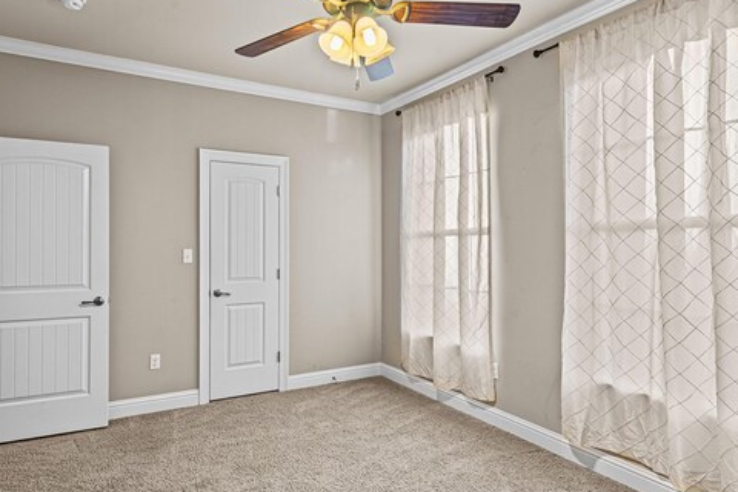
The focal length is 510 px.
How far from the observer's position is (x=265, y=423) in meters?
3.71

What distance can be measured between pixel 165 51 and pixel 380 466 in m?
3.22

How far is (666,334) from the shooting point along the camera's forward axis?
263cm

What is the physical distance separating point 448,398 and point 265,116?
2.89m

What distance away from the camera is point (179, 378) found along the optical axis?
4012 mm

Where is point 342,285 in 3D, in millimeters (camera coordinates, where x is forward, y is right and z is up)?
(4934, -274, -386)

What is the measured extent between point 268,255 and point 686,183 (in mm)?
3090

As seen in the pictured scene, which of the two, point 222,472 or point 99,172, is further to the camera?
point 99,172

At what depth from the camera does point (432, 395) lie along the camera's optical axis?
4.33 m

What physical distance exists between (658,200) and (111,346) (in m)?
3.72

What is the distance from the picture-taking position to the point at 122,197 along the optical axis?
3.79m

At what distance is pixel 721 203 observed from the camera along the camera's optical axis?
2450 mm

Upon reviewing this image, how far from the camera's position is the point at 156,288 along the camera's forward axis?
154 inches

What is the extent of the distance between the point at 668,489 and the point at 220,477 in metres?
2.38

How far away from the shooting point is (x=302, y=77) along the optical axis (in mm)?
4247

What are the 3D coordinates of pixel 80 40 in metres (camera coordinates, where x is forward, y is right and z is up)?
(3.41, -2.00, 1.42)

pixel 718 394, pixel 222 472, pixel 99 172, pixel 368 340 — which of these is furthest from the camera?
pixel 368 340

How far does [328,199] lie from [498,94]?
184 centimetres

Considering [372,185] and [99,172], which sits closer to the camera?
[99,172]

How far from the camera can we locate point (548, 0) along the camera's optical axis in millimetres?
3062

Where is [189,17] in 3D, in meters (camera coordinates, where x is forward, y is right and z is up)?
(3.13, -1.12, 1.42)

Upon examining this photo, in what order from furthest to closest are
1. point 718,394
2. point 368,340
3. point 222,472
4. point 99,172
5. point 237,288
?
point 368,340
point 237,288
point 99,172
point 222,472
point 718,394

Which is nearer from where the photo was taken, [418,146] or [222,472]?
[222,472]
